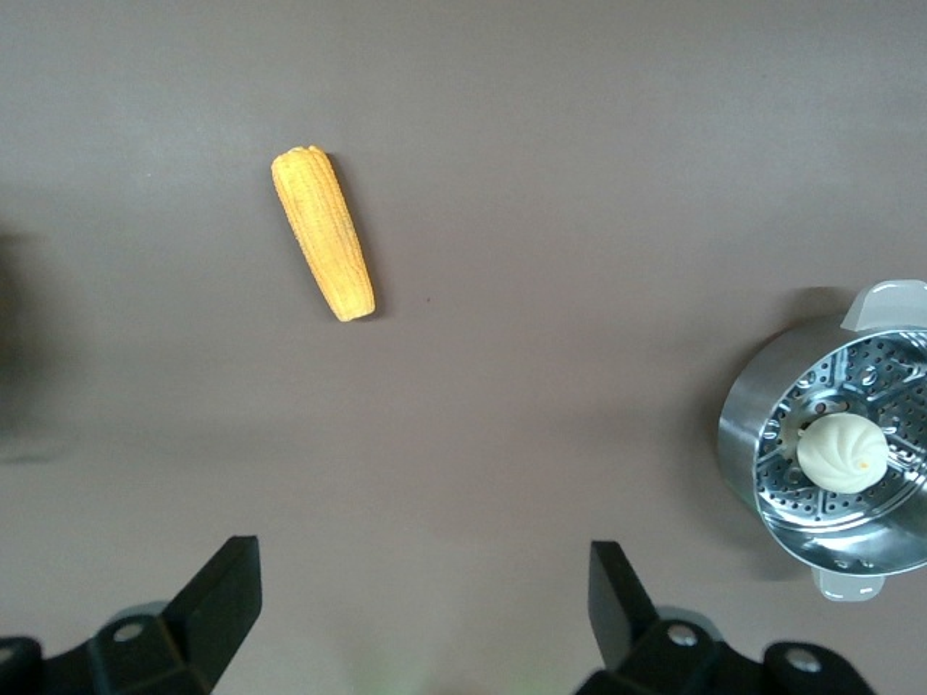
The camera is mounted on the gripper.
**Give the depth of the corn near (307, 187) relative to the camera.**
Depth: 471 millimeters.

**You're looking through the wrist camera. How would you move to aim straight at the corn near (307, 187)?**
The offset is 121 millimeters left and 160 millimeters up.

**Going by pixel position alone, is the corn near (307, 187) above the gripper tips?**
Yes.

